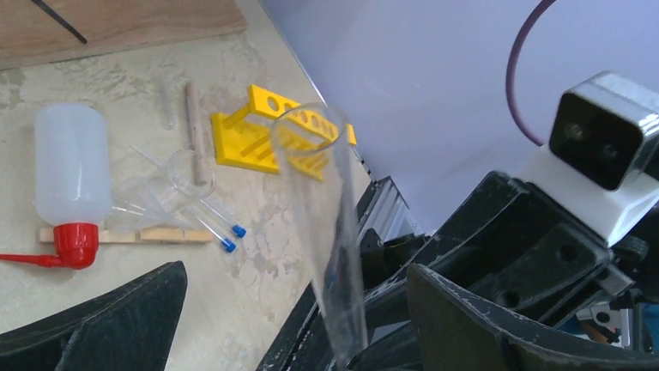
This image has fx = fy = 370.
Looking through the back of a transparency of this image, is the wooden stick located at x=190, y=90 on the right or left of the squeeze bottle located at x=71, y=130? Left
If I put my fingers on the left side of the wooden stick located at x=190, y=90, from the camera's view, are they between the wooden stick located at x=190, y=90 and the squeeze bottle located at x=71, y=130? Yes
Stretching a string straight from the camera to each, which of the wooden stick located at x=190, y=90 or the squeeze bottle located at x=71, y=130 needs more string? The wooden stick
